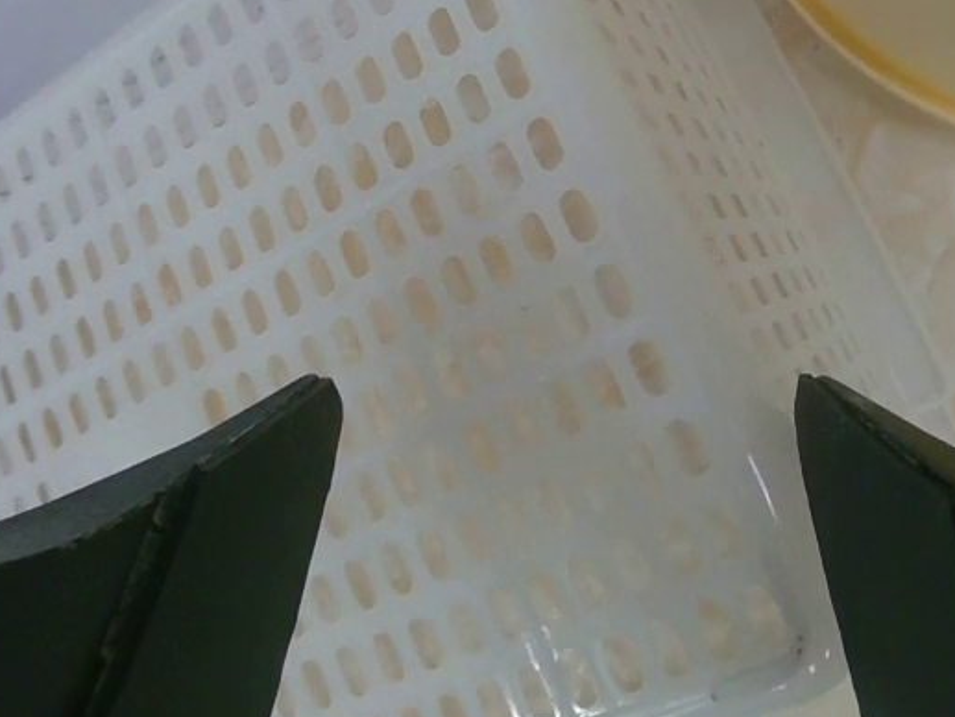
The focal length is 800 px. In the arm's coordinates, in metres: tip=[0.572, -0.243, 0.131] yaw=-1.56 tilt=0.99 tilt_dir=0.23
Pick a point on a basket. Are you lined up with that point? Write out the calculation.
Basket: at (433, 172)
Spot straight below the gripper: (563, 397)
Error right in the picture ~ -0.027 m
Error up in the picture ~ 0.044 m
Picture right, in the arm's axes = (cos(yaw), sin(yaw)) = (cos(-1.56), sin(-1.56)) = (0.011, -1.000)
Picture up, in the arm's axes = (-sin(yaw), cos(yaw)) = (1.000, 0.011)
Move = error right * picture right + error up * picture up = -0.027 * (0.011, -1.000) + 0.044 * (1.000, 0.011) = (0.044, 0.027) m
New position = tip + move = (0.572, -0.243) + (0.044, 0.027) = (0.616, -0.216) m
Distance to move = sqrt(0.044**2 + 0.027**2) = 0.052 m
Lined up (within 0.02 m)? 0.052 >= 0.02, so no
